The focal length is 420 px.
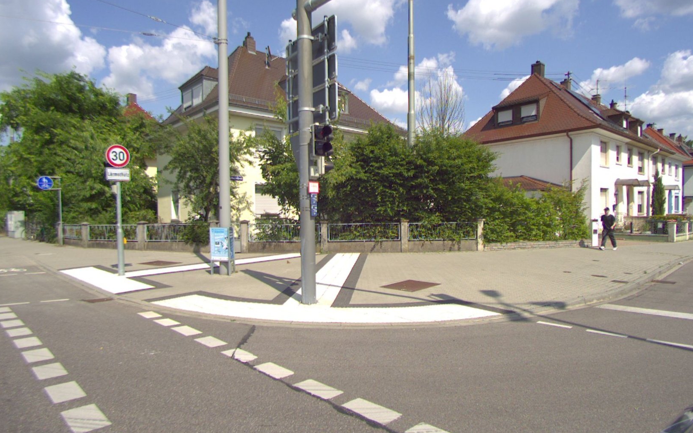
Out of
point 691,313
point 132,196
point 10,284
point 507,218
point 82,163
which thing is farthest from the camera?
point 132,196

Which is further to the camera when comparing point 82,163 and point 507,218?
point 82,163

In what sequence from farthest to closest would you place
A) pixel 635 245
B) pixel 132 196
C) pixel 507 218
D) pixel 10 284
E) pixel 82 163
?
pixel 132 196 → pixel 82 163 → pixel 635 245 → pixel 507 218 → pixel 10 284

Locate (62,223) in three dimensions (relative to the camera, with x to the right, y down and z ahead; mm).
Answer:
(-13921, 351, 20379)

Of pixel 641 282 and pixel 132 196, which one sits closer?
pixel 641 282

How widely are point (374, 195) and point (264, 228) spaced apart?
14.7 ft

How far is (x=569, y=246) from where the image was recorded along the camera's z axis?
1787 cm

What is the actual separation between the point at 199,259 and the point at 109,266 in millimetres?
2765

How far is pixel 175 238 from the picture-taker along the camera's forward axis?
18300mm

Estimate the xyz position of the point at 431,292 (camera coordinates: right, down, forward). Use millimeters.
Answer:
(1739, 1487, 8676)

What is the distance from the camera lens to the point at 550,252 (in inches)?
626

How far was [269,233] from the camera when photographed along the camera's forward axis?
1652cm

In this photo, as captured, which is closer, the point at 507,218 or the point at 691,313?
the point at 691,313

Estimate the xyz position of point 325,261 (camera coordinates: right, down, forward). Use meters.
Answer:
(-0.67, 1.38, 13.63)

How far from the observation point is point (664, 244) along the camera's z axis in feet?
64.6

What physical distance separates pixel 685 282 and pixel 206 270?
12.3 m

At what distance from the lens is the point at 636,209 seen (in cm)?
3076

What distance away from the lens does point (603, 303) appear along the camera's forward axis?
8056mm

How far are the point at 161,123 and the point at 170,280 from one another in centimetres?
839

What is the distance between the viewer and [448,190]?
16505 millimetres

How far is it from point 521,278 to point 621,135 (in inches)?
904

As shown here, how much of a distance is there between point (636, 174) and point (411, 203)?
2280 centimetres

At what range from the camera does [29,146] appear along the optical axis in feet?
76.1
